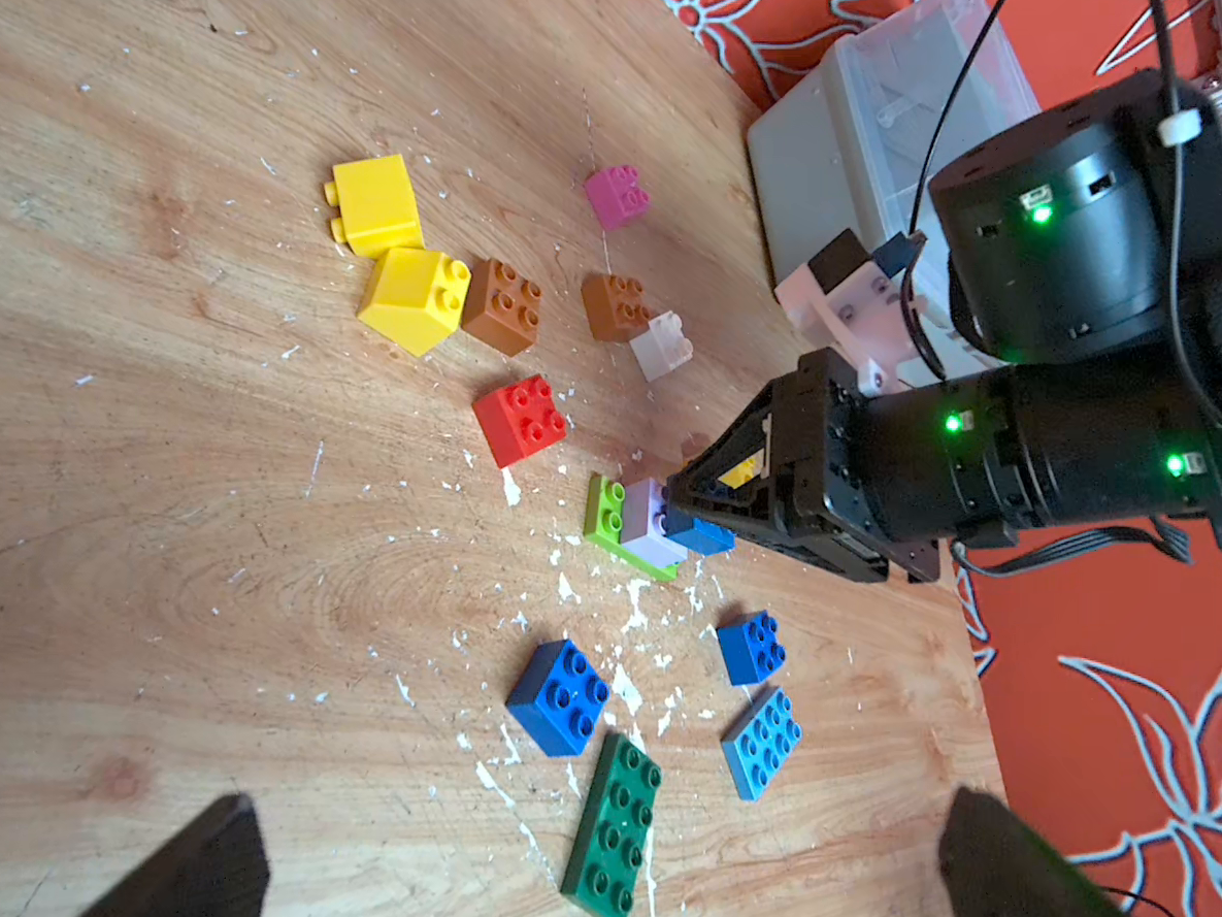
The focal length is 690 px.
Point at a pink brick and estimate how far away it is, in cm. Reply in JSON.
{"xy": [618, 197], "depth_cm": 43.7}
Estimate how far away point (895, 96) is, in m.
0.558
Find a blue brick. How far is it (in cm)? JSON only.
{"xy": [556, 703], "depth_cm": 27.9}
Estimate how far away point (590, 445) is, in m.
0.377
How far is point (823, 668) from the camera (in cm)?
48.9
